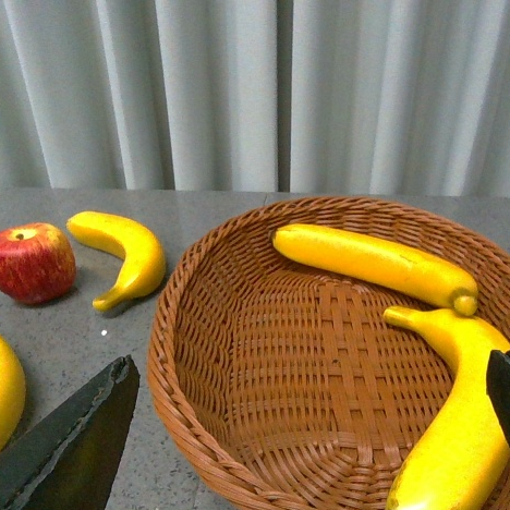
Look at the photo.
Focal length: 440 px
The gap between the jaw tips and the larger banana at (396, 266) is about 0.281 metres.
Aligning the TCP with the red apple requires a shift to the left.
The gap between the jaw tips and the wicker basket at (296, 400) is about 0.193 metres.
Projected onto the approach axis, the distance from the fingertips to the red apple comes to 0.240 metres.
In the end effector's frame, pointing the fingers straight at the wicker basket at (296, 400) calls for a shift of 0.013 metres right and 0.147 metres down.
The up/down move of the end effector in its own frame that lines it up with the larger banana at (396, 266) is 0.111 metres down.
